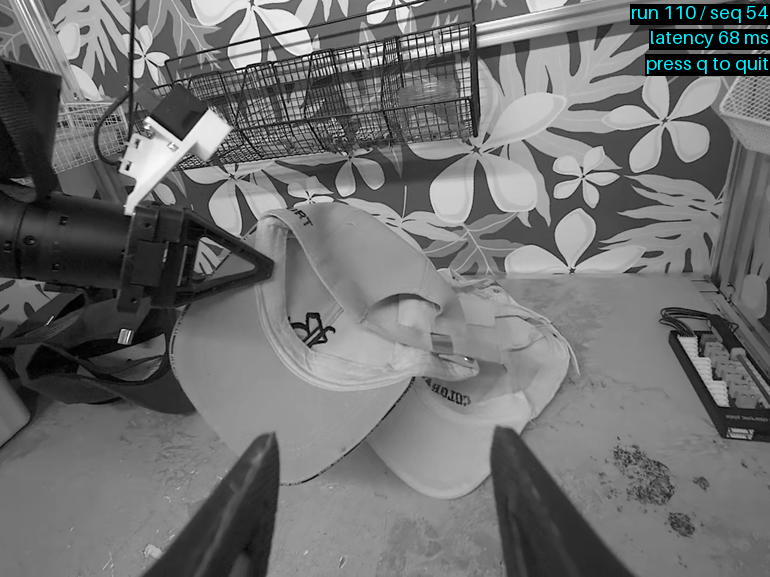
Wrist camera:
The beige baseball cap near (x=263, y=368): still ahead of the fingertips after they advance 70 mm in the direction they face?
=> yes
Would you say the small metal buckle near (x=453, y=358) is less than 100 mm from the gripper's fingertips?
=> no
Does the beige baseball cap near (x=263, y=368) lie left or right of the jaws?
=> left
